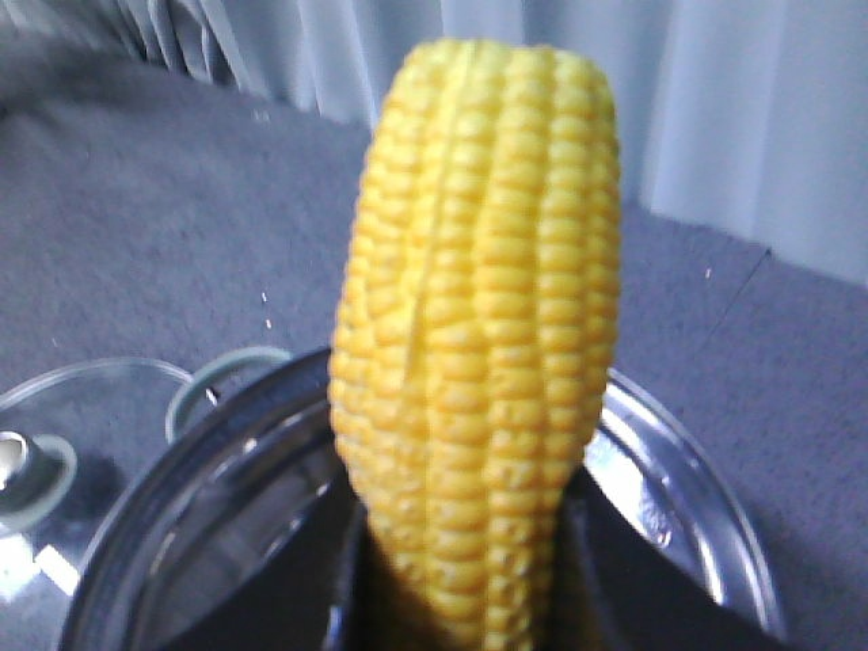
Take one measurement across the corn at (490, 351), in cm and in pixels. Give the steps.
Actual size ≈ 3.6 cm
Opposite edges: (335, 326), (608, 371)
Apparent size = √((608 − 335)² + (371 − 326)²) = 277 px
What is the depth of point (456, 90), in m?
0.084
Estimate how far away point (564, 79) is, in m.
0.086
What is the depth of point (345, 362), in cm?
8.7
